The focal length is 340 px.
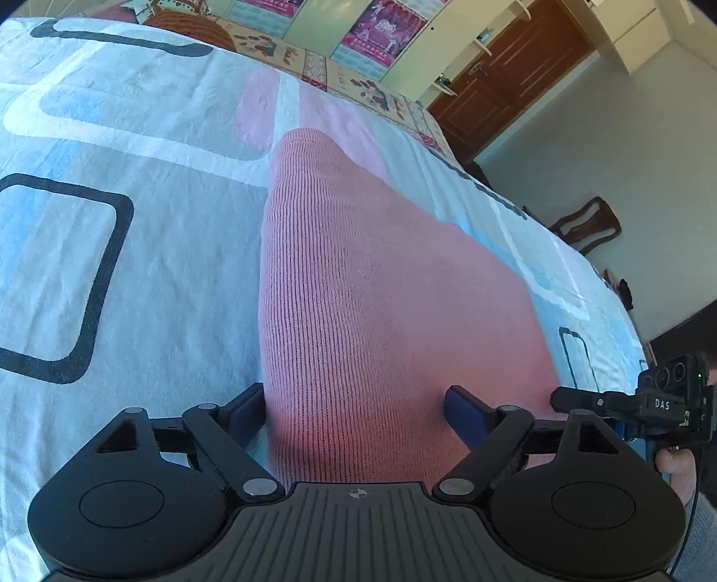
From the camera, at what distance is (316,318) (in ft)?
0.425

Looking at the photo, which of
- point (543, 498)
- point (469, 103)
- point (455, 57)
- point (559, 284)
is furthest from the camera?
point (469, 103)

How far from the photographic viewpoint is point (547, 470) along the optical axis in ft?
0.194

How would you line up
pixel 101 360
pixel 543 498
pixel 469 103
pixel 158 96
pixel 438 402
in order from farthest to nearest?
pixel 469 103, pixel 158 96, pixel 438 402, pixel 101 360, pixel 543 498

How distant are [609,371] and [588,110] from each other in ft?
10.014

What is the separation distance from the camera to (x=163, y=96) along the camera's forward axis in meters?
0.195

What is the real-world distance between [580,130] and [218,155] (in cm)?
329.6

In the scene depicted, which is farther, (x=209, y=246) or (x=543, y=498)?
(x=209, y=246)

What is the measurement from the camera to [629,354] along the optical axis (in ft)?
1.969

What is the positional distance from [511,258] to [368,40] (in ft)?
6.993

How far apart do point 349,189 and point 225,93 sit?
0.180 metres

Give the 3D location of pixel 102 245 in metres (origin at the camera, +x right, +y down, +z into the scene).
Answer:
(-0.126, -0.033, 0.127)

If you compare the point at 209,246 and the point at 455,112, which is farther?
the point at 455,112

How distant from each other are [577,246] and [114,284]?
281.3cm

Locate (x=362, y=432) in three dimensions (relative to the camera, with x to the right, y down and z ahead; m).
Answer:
(0.001, 0.043, 0.116)

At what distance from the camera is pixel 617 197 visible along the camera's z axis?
1961 mm

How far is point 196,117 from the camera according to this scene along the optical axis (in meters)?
0.205

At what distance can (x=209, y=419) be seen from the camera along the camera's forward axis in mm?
86

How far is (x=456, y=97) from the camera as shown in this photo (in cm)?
252.8

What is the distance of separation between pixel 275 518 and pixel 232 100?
12.15 inches

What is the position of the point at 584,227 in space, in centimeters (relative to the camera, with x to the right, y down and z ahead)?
(176.8, -66.9, 217.8)

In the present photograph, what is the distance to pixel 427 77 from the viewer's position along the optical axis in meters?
1.976

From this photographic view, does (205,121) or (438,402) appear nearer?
(438,402)
